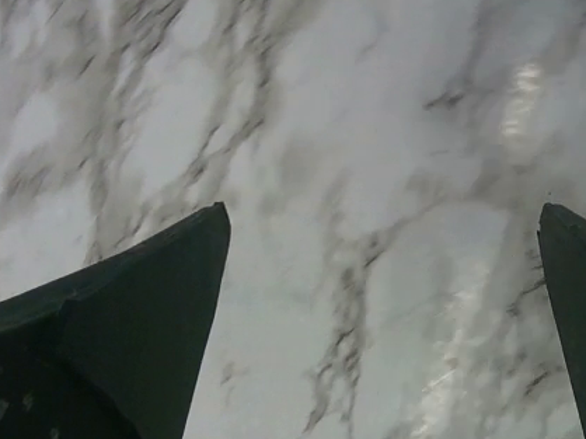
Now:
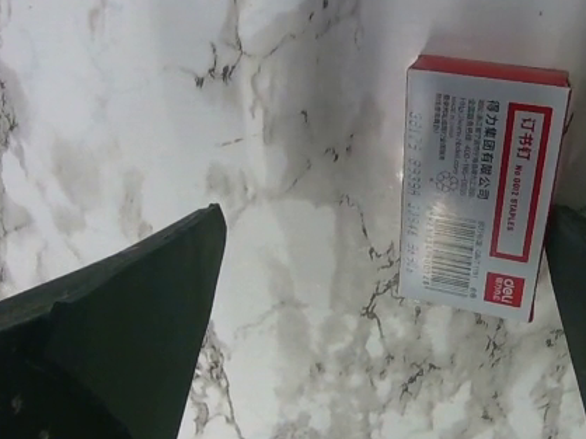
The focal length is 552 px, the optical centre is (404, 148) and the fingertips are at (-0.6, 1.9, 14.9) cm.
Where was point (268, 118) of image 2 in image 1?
[475, 137]
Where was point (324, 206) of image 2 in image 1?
[501, 209]
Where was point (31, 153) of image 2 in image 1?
[265, 146]
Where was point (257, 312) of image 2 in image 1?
[411, 302]
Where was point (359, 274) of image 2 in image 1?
[514, 272]
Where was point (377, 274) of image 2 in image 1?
[530, 273]
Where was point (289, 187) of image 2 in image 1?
[477, 192]
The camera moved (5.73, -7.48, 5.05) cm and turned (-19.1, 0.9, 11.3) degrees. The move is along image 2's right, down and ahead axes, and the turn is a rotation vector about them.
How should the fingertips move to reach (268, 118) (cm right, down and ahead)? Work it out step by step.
Match in image 1: (475, 137)
Lens distortion: small
Corrected for the turn = (475, 137) rotated by (19.1, -0.9, -11.3) degrees = (448, -68)
Parallax in y = -68 - 118 = -186 px
Pixels from centre = -68 - 148 = -216 px
Depth = (focal length * move down - pixels from centre * move ahead) / parallax = (552 * (-7.48) - (-216) * 5.05) / (-186) = (-4128.96 - (-1090.8)) / (-186) = -3038.16 / (-186) = 16.3 cm
Right of the camera = (x - centre x) * depth / focal length = (268 - 404) * 16.3 / 552 = -4.0 cm
Down from the camera = (y - centre y) * depth / focal length = (118 - 148) * 16.3 / 552 = -0.9 cm
Offset = (right, down, depth) - fingertips = (-4.0, -0.9, 16.3) - (-0.6, 1.9, 14.9) = (-3.4, -2.8, 1.4) cm
If I closed now, would that point be between the fingertips? no
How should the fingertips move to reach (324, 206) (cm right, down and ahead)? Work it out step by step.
Match in image 1: (501, 209)
Lens distortion: small
Corrected for the turn = (501, 209) rotated by (19.1, -0.9, -11.3) degrees = (486, 4)
Parallax in y = 4 - 206 = -202 px
Pixels from centre = 4 - 148 = -144 px
Depth = (focal length * move down - pixels from centre * move ahead) / parallax = (552 * (-7.48) - (-144) * 5.05) / (-202) = (-4128.96 - (-727.2)) / (-202) = -3401.76 / (-202) = 16.8 cm
Right of the camera = (x - centre x) * depth / focal length = (324 - 404) * 16.8 / 552 = -2.4 cm
Down from the camera = (y - centre y) * depth / focal length = (206 - 148) * 16.8 / 552 = 1.8 cm
Offset = (right, down, depth) - fingertips = (-2.4, 1.8, 16.8) - (-0.6, 1.9, 14.9) = (-1.8, -0.1, 1.9) cm
If I closed now, would that point be between the fingertips? maybe
